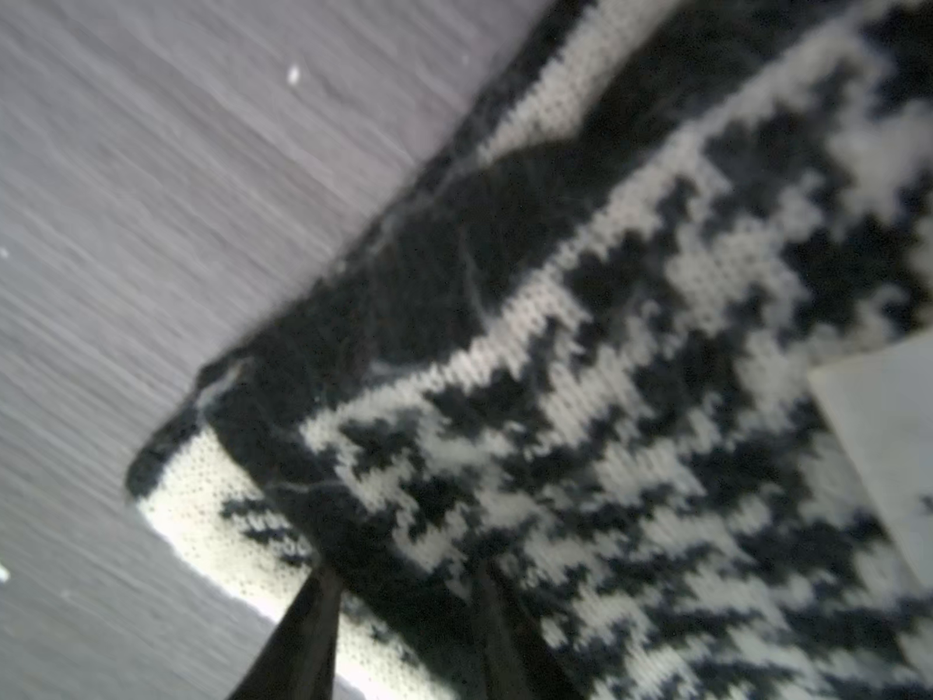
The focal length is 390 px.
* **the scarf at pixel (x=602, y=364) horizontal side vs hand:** right
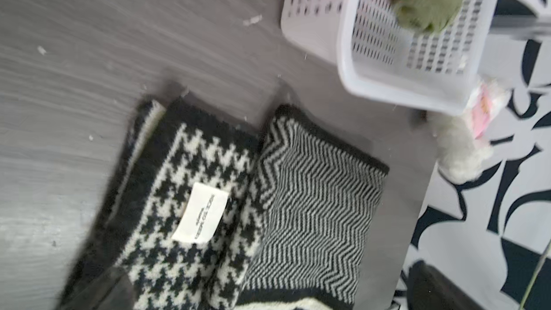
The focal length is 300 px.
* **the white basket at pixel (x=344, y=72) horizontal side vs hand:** right
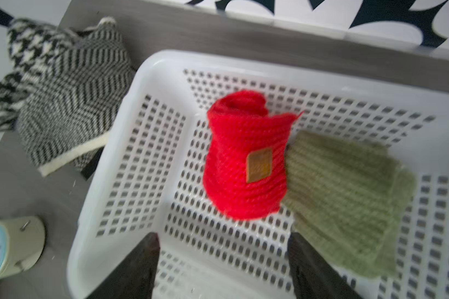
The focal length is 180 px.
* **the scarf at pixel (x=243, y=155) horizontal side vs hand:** right
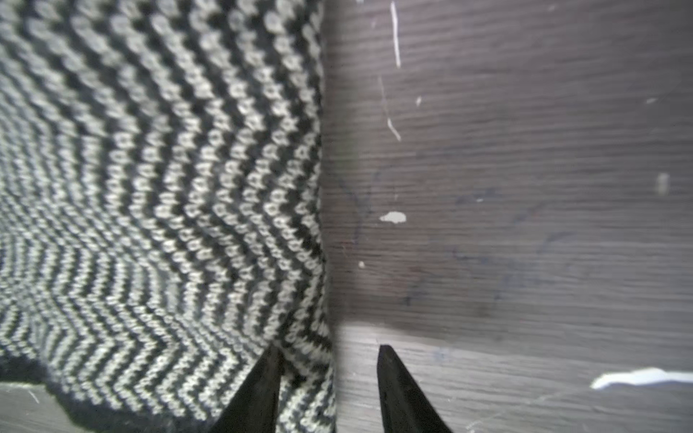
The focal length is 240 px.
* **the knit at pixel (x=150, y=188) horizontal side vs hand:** left
